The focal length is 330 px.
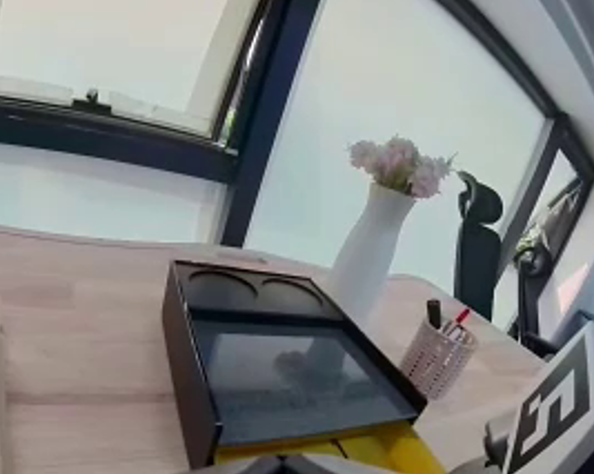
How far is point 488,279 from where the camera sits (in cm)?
119.5

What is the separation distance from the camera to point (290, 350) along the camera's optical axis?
1.038 ft

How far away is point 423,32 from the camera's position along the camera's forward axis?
3.900ft

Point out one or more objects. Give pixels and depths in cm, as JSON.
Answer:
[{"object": "black sleeve box", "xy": [283, 374], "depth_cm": 27.8}]

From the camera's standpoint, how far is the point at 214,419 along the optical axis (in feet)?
0.60

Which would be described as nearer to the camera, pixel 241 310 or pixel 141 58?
pixel 241 310

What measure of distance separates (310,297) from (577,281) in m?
2.82

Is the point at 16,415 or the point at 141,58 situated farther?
the point at 141,58

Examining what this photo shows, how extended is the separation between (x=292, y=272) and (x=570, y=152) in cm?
230.4

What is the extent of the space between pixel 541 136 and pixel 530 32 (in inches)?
31.93

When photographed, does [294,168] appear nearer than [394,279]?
No

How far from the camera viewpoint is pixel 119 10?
838 millimetres

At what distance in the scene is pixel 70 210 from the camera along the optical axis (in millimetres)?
832

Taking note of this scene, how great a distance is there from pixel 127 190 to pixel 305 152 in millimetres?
579

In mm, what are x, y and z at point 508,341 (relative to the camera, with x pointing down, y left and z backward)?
(259, -564, -785)

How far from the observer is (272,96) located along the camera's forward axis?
0.93 meters

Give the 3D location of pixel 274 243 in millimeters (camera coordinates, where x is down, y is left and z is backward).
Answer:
(23, 79, -1194)

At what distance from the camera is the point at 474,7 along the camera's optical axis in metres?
1.19
